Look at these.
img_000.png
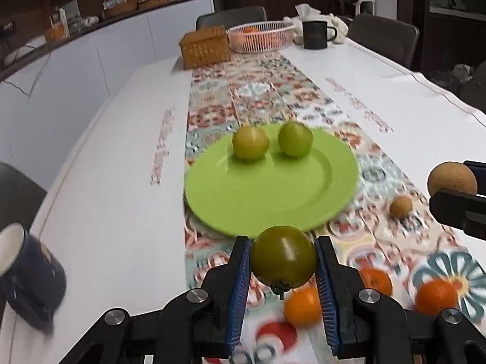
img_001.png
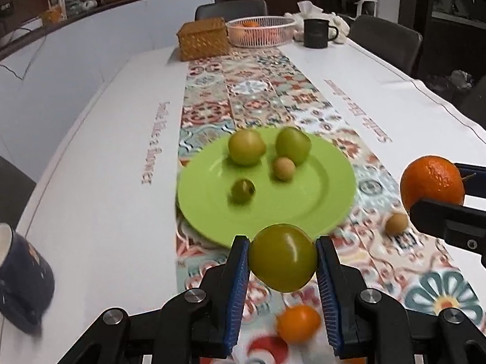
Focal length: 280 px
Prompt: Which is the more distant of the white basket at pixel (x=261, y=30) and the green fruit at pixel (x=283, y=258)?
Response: white basket

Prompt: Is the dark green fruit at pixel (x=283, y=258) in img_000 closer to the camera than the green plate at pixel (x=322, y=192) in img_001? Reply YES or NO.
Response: YES

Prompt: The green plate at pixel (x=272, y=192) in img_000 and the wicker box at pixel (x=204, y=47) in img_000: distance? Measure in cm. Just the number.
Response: 67.2

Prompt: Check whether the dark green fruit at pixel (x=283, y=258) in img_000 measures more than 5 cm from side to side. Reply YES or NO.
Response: NO

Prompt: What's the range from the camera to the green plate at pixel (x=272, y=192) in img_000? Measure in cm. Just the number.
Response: 34.2

